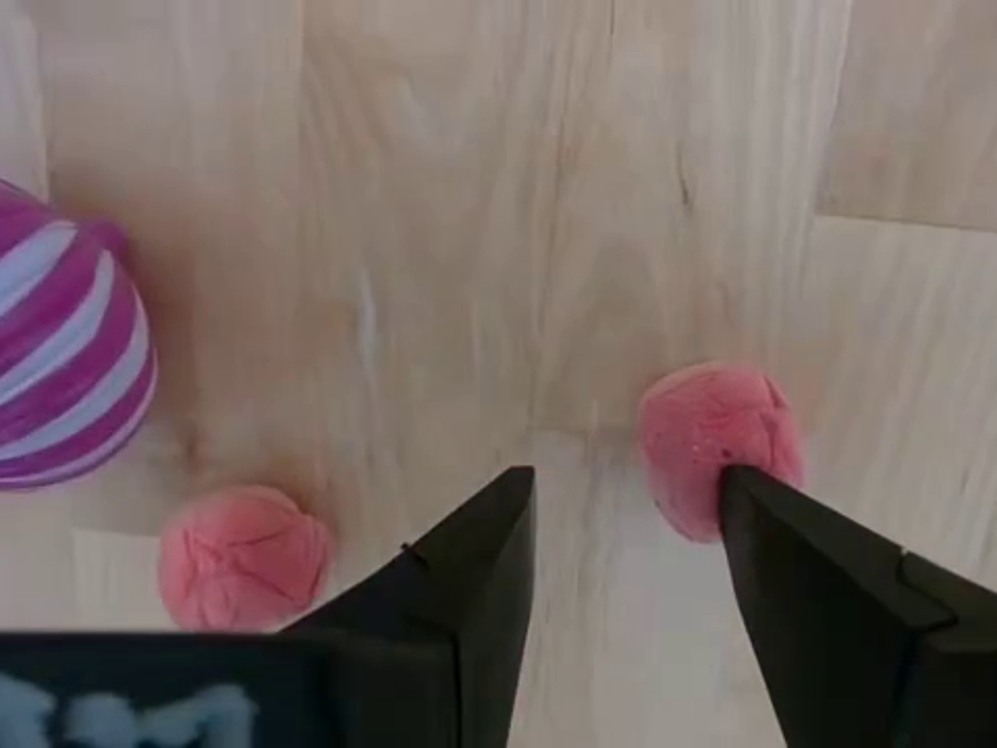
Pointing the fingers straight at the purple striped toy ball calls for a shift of 83mm left and 30mm up.
